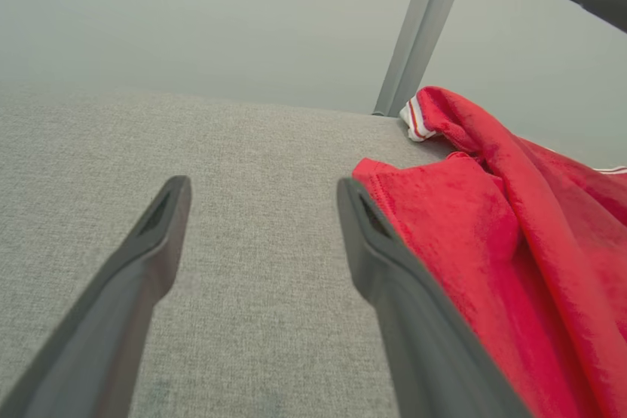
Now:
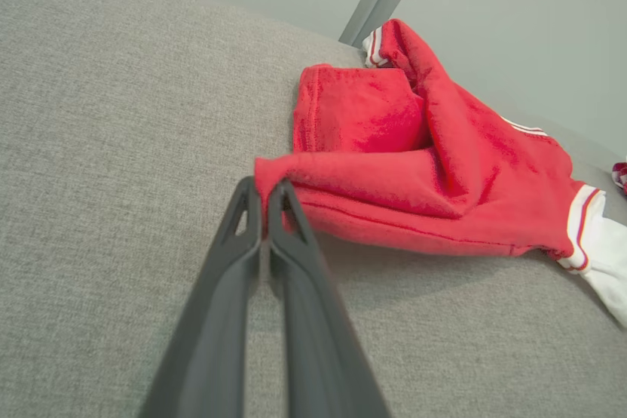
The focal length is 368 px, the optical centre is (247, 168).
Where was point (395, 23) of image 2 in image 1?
[434, 90]
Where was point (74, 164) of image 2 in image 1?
hidden
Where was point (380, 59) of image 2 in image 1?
[427, 131]
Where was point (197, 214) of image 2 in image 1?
[247, 377]
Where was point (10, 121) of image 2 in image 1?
[47, 294]
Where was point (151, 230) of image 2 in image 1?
[196, 408]
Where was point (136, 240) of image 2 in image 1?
out of view
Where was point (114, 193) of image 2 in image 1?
[153, 365]
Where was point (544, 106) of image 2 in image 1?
[624, 126]
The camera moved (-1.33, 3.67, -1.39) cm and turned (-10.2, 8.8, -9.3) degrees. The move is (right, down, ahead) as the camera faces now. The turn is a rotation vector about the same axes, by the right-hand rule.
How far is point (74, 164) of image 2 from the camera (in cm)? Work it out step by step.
Match in image 1: hidden, so can't triangulate
Depth by eye ≈ 18.2 cm
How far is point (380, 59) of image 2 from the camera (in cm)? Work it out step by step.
Match in image 1: (427, 131)
Lens distortion: small
Without the rotation = (427, 131) rotated by (10.2, -8.8, 9.3) degrees = (374, 92)
Parallax in y = 92 - 59 = 33 px
Pixels from centre = 92 - 168 = -76 px
Depth = (focal length * move down - pixels from centre * move ahead) / parallax = (368 * 3.67 - (-76) * (-1.39)) / 33 = (1350.56 - 105.64) / 33 = 1244.92 / 33 = 37.7 cm
